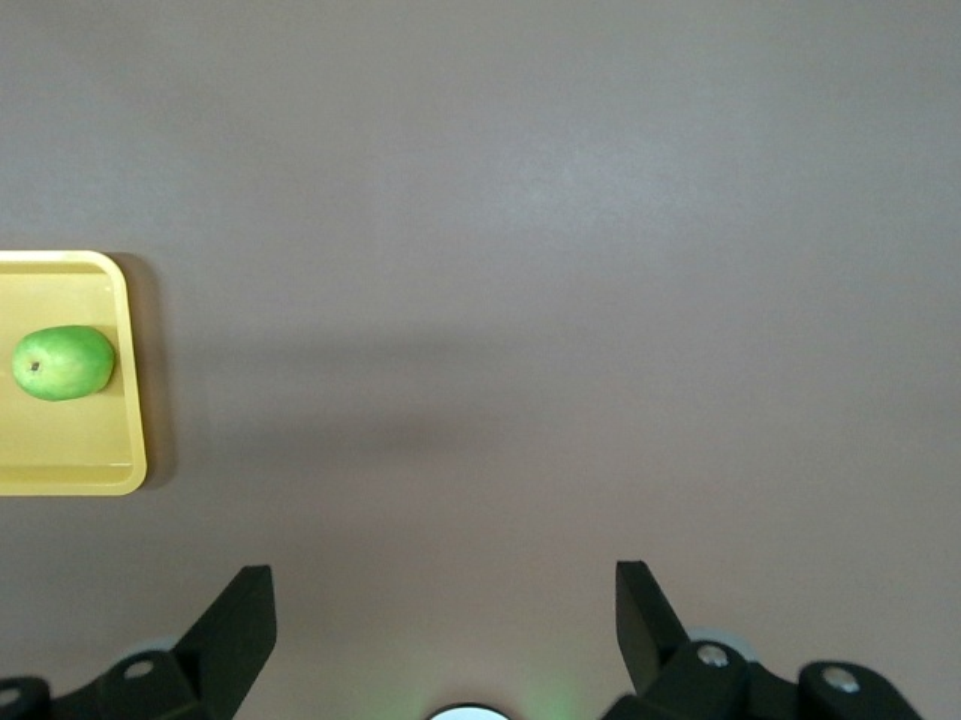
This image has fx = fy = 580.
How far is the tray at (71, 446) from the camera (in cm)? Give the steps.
Physical span ~ 26.3 cm
Edges: (73, 251), (73, 494)
Apparent span = 494 - 251 = 243 px
Depth = focal length * physical span / apparent span = 580 * 26.3 / 243 = 62.8 cm
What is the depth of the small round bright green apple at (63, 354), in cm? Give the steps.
Physical span ~ 7.4 cm
Edges: (63, 326), (63, 399)
Apparent span = 399 - 326 = 73 px
Depth = focal length * physical span / apparent span = 580 * 7.4 / 73 = 58.8 cm
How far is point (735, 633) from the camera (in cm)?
67.7
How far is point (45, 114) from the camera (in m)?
0.584
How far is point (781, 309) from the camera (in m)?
0.604
